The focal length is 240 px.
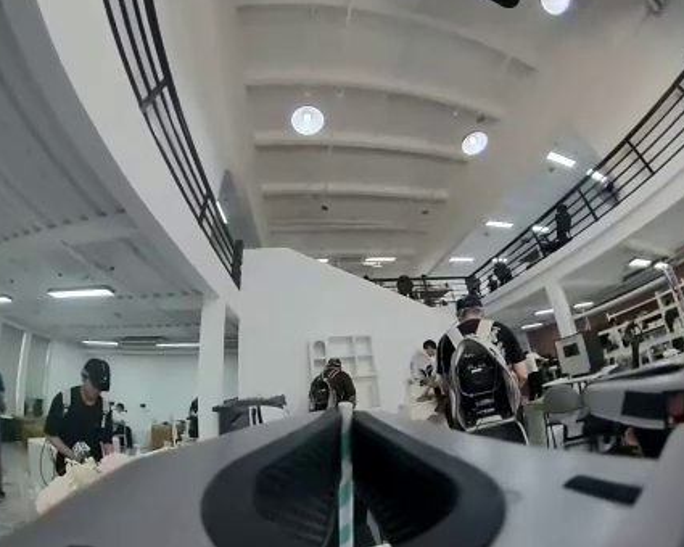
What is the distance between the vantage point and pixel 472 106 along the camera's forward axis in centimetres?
486.0

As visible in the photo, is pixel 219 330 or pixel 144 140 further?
pixel 219 330

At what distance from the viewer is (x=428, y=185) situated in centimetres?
755.1

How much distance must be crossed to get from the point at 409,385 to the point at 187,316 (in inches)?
185.28

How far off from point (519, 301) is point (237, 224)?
25.085 ft

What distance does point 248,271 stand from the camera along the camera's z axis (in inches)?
177.43

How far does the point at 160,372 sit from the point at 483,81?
1107.9cm

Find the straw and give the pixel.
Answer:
(343, 478)

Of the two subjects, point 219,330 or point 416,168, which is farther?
point 416,168

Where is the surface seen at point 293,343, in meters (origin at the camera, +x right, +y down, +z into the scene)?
(-0.813, 1.169, 3.918)

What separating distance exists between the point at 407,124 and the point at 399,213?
3.266 m

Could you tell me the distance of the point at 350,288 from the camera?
4.542 meters

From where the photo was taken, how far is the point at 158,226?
1724 mm

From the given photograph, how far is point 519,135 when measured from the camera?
504.6cm

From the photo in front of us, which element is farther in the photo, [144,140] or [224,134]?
[224,134]

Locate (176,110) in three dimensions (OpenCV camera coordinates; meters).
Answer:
(-1.757, -1.769, 2.056)

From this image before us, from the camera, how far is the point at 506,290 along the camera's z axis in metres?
5.313

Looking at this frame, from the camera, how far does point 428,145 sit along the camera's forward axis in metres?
6.144
